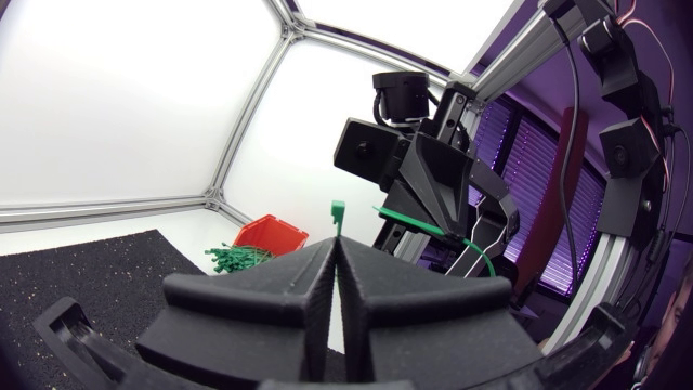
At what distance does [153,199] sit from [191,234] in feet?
0.533

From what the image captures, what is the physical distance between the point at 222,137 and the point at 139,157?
0.360m

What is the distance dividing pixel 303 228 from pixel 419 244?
397mm

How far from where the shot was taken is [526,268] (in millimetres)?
1598

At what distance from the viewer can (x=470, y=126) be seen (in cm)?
72.1

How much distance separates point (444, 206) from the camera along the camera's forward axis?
0.115 metres

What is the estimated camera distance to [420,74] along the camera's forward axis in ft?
0.797

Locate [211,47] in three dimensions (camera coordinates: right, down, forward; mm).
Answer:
(-356, -370, 567)

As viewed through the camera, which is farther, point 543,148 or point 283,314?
point 543,148

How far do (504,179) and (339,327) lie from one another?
250.8cm

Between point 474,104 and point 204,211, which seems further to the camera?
point 204,211

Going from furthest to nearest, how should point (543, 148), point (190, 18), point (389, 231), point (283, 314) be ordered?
point (543, 148)
point (190, 18)
point (389, 231)
point (283, 314)

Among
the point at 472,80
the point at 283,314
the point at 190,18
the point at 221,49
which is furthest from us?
the point at 472,80

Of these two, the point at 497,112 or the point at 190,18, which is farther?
the point at 497,112

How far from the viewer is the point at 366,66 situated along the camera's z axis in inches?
31.97

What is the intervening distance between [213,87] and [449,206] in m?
0.760

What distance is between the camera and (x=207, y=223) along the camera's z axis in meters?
0.723

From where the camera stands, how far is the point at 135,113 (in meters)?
0.432

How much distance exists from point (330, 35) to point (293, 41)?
0.152m

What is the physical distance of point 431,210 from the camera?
12.0 centimetres

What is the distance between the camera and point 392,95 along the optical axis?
0.249 metres

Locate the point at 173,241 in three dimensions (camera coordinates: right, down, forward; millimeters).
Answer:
(-421, 167, 522)

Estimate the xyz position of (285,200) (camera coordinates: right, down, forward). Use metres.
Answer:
(-0.180, 0.086, 0.855)
